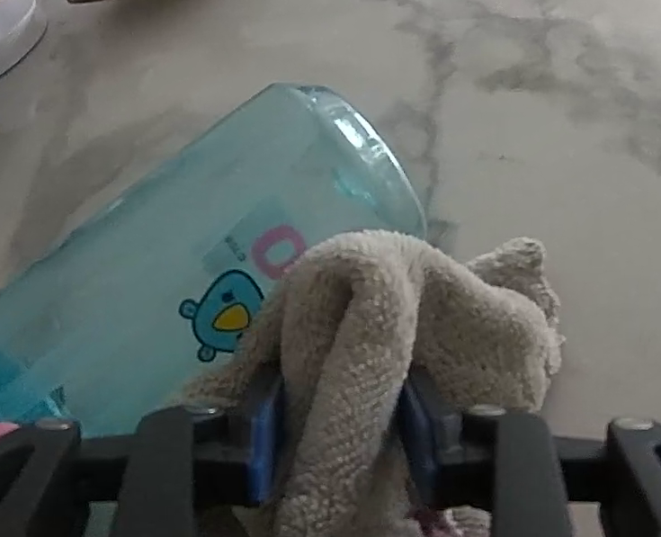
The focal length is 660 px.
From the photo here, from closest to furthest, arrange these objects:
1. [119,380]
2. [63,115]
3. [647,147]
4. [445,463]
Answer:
[445,463]
[119,380]
[647,147]
[63,115]

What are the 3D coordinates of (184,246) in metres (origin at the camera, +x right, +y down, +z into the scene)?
(-0.036, -0.005, 0.162)

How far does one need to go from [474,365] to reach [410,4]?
25.4 cm

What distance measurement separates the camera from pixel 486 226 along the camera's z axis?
21.7 cm

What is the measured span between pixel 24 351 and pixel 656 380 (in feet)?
0.547

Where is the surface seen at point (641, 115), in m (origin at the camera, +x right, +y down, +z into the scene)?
(0.118, -0.056, 0.229)

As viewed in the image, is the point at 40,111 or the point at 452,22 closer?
the point at 452,22

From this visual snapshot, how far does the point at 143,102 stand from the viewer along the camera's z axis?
340mm

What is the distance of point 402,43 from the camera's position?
0.998 ft

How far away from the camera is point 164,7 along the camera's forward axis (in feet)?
1.365

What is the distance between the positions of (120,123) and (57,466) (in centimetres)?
28.6

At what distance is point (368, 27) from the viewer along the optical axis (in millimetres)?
323

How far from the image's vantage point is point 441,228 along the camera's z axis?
22.2 cm

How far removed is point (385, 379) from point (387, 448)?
1.3cm

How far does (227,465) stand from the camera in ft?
0.294

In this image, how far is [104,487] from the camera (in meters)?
0.086

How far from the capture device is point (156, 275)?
161 millimetres

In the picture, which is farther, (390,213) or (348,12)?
(348,12)

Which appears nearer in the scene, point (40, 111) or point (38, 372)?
point (38, 372)

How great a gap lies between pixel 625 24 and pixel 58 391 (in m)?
0.271

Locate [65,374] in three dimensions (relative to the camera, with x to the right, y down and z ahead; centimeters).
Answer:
(-6.5, 2.7, 15.5)

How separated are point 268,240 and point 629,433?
10.0cm

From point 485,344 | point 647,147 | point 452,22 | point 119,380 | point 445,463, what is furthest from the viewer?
point 452,22
